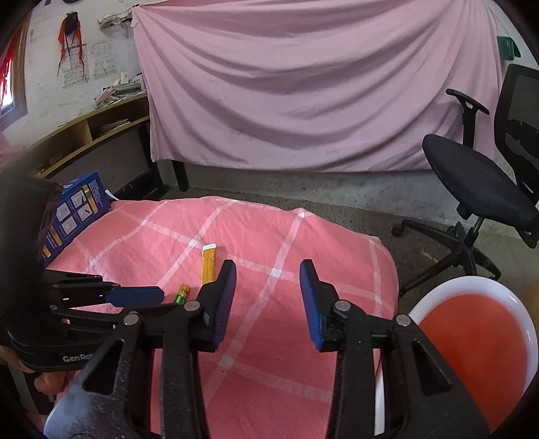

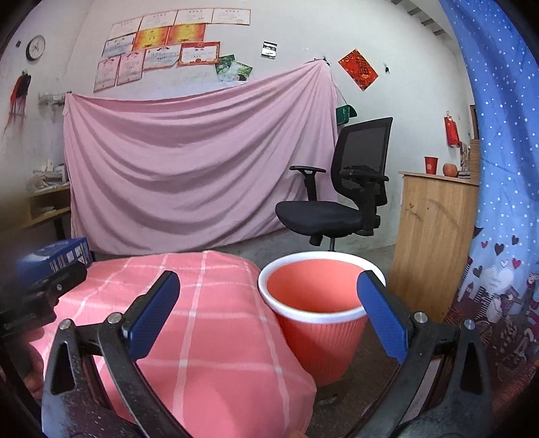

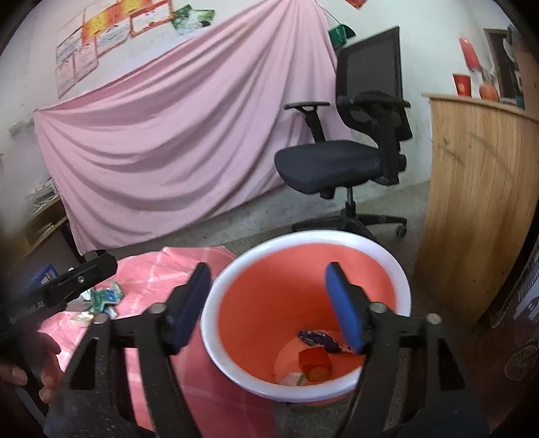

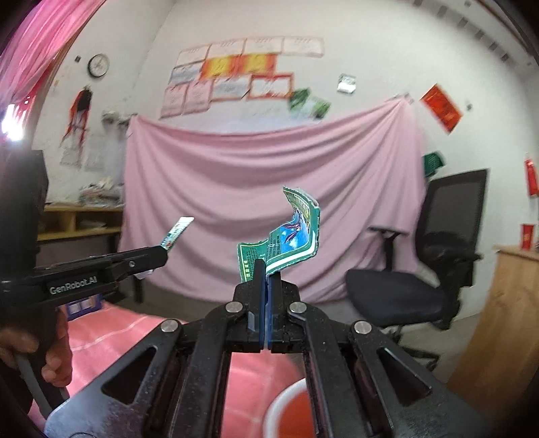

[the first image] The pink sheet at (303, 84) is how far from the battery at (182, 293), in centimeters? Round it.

Approximately 84 cm.

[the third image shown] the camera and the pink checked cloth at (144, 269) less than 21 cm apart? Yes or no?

no

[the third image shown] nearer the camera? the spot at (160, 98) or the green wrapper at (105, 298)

The green wrapper at (105, 298), by the look of it.

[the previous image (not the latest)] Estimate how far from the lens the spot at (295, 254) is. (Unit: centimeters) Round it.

Roughly 35 cm.

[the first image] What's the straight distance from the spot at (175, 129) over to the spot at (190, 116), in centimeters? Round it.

12 cm

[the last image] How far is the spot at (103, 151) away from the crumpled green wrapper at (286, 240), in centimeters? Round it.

roughly 165 cm

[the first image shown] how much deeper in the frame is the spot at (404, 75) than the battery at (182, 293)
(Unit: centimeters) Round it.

37 cm more distance.

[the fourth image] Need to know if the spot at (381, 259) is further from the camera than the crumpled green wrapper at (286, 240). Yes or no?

yes

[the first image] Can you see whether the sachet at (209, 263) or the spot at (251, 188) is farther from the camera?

The spot at (251, 188), by depth.

